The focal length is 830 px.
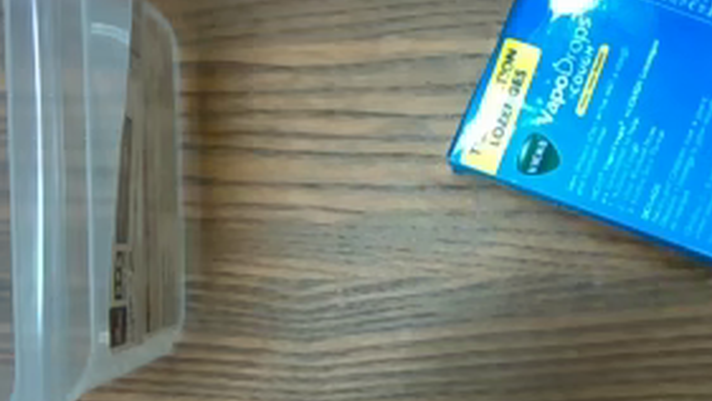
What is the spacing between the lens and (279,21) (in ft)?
0.863

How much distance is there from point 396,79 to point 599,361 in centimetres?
10.5

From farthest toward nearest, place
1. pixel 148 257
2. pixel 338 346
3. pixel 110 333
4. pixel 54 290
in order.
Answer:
1. pixel 338 346
2. pixel 148 257
3. pixel 110 333
4. pixel 54 290

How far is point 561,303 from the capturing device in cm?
24.3

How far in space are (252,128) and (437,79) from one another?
6.0 cm

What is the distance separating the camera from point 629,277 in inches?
9.42

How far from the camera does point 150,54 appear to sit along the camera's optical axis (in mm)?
238

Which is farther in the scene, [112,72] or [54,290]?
[112,72]

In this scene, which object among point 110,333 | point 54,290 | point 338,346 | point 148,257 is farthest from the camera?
point 338,346

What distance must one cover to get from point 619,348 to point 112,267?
0.476 ft

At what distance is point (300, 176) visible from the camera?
10.23 inches

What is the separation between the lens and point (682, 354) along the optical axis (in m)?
0.235

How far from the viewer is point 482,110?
0.220 meters

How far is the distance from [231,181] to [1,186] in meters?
0.078

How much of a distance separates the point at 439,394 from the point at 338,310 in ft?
0.134

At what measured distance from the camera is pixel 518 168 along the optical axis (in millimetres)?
219

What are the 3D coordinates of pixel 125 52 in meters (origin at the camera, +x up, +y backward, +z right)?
(0.037, -0.217, -0.058)

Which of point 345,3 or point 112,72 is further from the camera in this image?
point 345,3

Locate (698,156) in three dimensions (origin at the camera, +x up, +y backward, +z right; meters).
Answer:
(0.011, -0.209, 0.089)

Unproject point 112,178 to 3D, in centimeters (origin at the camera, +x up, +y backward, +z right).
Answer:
(0.5, -20.3, -5.8)

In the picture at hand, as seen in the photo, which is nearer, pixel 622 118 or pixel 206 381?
pixel 622 118

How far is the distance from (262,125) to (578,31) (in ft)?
0.332

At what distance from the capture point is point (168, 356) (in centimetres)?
26.5
